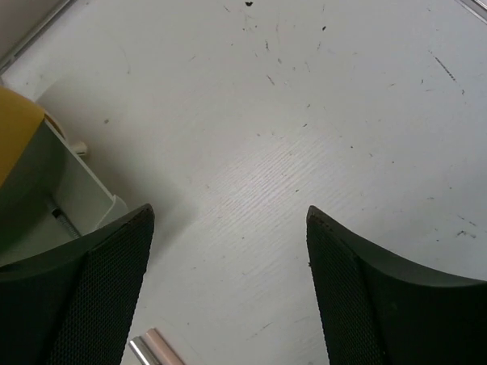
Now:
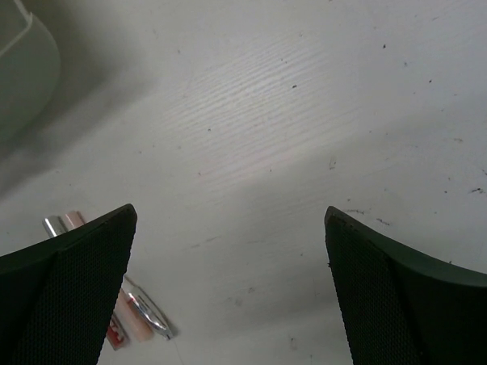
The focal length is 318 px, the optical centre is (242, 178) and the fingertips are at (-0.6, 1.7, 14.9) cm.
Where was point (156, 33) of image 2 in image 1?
[189, 178]
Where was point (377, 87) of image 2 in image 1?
[358, 175]
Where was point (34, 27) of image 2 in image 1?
[116, 202]
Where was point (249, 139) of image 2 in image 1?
[274, 237]
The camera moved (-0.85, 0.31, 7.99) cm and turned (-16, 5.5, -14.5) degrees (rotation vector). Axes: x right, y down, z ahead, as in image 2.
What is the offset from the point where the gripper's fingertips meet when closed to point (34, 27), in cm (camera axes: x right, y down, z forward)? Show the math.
In image 1: (116, 202)
Lens distortion: small
Corrected for the turn = (116, 202) rotated by (16, -5.5, 14.5) degrees = (84, 73)
Shift in x = 84 - 34 = 50 px
Pixels from centre = 84 - 242 = -158 px
Depth = (focal length · move right - pixels from centre · move ahead) / shift = (318 · (-0.85) - (-158) · 7.99) / 50 = (-270.3 - (-1262.42)) / 50 = 992.12 / 50 = 19.8 cm
Right of the camera ≈ -13.2 cm
Down from the camera ≈ -9.6 cm
Offset = (right, down, depth) - fingertips = (-13.2, -9.6, 19.8) - (-0.6, 1.7, 14.9) = (-12.6, -11.3, 4.9) cm
Would closing now pinch that exact spot? no
